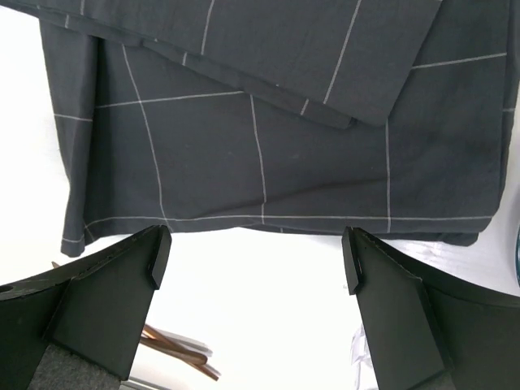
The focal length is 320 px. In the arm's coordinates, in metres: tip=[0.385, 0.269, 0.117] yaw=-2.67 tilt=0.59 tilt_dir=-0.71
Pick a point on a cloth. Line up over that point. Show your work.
Cloth: at (289, 115)
Spot straight below the gripper: (291, 178)
Error right in the image ~ -0.002 m
Error up in the image ~ 0.045 m
Image right, in the arm's axes = (cos(yaw), sin(yaw)) = (cos(-2.67), sin(-2.67)) = (-0.891, -0.454)
Image up, in the arm's axes = (-sin(yaw), cos(yaw)) = (0.454, -0.891)
Move = error right * image right + error up * image up = -0.002 * (-0.891, -0.454) + 0.045 * (0.454, -0.891) = (0.022, -0.039) m
New position = tip + move = (0.385, 0.269) + (0.022, -0.039) = (0.407, 0.230) m
Length of the move = sqrt(0.022**2 + (-0.039)**2) = 0.045 m
Already lined up (within 0.02 m)? 0.045 >= 0.02, so no
